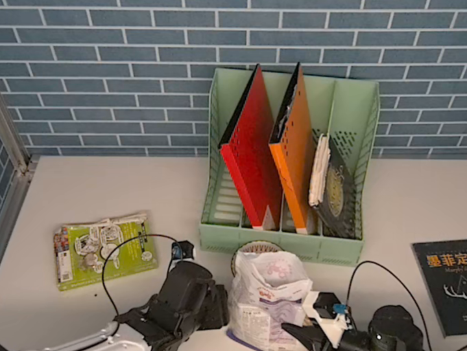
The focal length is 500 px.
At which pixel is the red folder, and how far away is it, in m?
(250, 159), 0.864 m
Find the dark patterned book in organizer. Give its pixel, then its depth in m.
(339, 216), 0.995 m
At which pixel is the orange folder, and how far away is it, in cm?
(294, 161), 92.5 cm
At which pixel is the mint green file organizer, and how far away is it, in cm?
(348, 108), 105.0 cm
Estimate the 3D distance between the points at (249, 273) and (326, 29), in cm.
52.6
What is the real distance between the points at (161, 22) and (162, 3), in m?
0.037
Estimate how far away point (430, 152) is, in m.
1.271
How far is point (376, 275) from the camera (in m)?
0.836
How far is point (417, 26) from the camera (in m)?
0.999
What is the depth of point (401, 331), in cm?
70.8
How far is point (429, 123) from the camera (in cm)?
119.8
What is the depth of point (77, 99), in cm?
113.4
